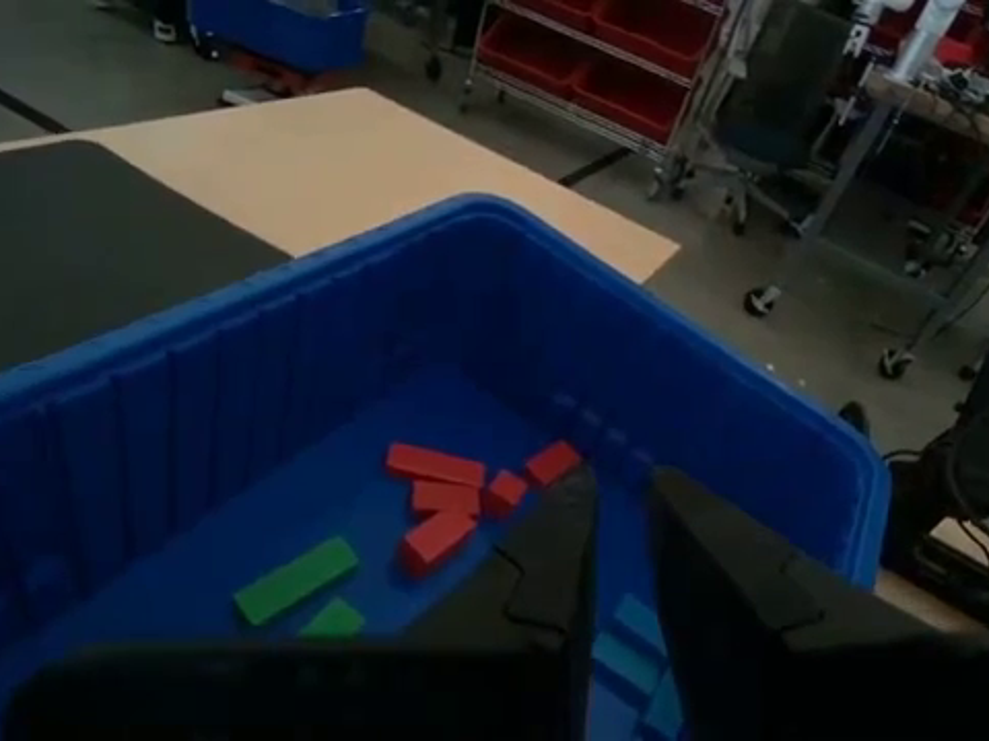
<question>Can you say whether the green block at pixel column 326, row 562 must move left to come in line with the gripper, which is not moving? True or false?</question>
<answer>False</answer>
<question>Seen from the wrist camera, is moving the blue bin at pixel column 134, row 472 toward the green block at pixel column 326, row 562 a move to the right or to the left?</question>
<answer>Right</answer>
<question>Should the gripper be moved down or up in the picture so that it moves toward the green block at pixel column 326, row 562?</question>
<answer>Down</answer>
